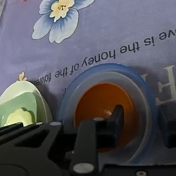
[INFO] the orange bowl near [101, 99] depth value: 6.7 in
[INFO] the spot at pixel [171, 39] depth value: 7.7 in
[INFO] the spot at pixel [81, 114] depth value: 6.9 in
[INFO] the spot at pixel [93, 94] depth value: 6.8 in
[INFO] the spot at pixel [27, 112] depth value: 11.4 in
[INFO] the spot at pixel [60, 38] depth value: 12.4 in
